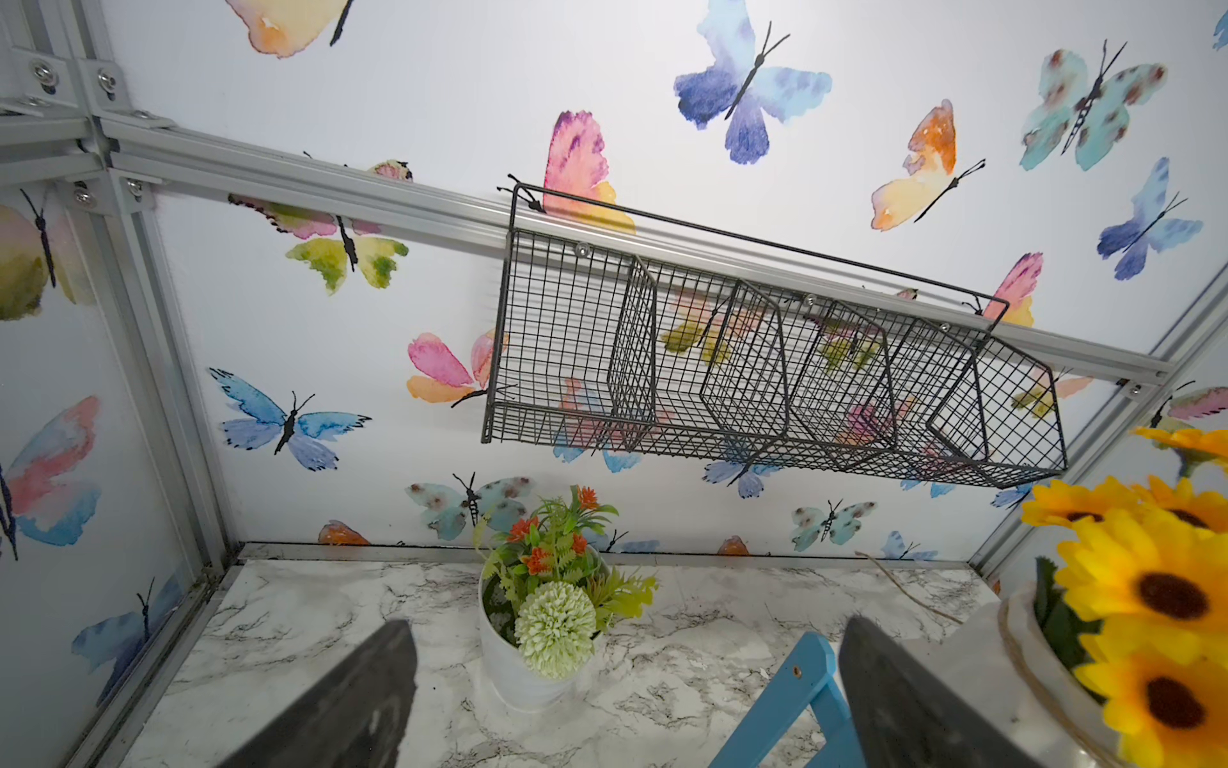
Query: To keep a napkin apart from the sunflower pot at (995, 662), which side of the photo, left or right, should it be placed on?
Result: left
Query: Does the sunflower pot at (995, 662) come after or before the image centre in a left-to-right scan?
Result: after
